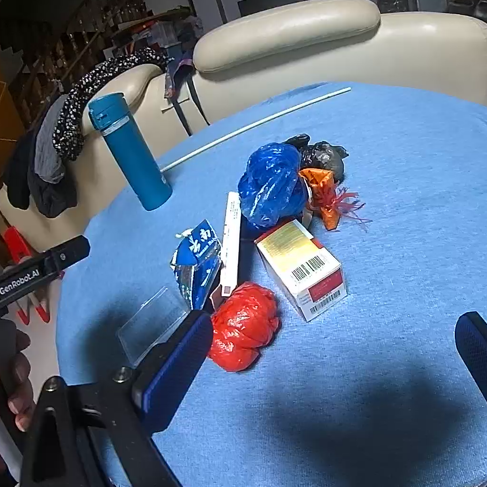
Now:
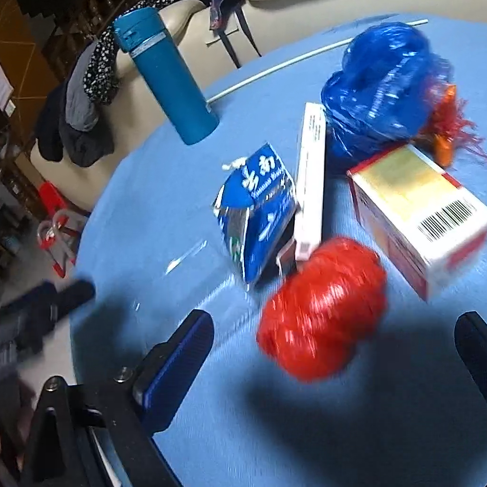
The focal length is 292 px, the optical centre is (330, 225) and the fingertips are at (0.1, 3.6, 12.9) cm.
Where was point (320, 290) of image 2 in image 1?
[234, 315]
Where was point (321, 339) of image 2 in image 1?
[236, 345]
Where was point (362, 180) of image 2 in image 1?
[262, 245]
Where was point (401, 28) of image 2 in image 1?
[275, 151]
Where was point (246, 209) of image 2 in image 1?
[192, 265]
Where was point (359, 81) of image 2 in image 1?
[255, 183]
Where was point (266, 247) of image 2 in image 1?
[205, 290]
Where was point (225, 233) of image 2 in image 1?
[179, 282]
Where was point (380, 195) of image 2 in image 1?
[271, 255]
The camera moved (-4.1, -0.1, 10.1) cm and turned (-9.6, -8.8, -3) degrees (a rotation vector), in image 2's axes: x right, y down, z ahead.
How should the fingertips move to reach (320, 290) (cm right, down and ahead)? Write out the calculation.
Same point in image 1: (234, 315)
Lens distortion: too large to triangulate
Depth ≈ 14.2 cm
Right of the camera = (x − centre x) × depth / focal length = (320 − 330) × 14.2 / 292 = -0.5 cm
Down from the camera = (y − centre y) × depth / focal length = (290 − 225) × 14.2 / 292 = 3.2 cm
Offset = (right, down, depth) − fingertips = (-0.5, 3.2, 14.2) − (0.1, 3.6, 12.9) = (-0.6, -0.4, 1.3) cm
If I closed now, would that point be between the fingertips? maybe
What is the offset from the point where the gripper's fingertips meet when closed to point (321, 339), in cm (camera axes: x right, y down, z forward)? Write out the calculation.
Same point in image 1: (236, 345)
Lens distortion: too large to triangulate
Depth ≈ 13.6 cm
Right of the camera ≈ -0.5 cm
Down from the camera ≈ 5.6 cm
Offset = (right, down, depth) − fingertips = (-0.5, 5.6, 13.6) − (0.1, 3.6, 12.9) = (-0.6, 2.0, 0.7) cm
If I closed now, would that point be between the fingertips? no
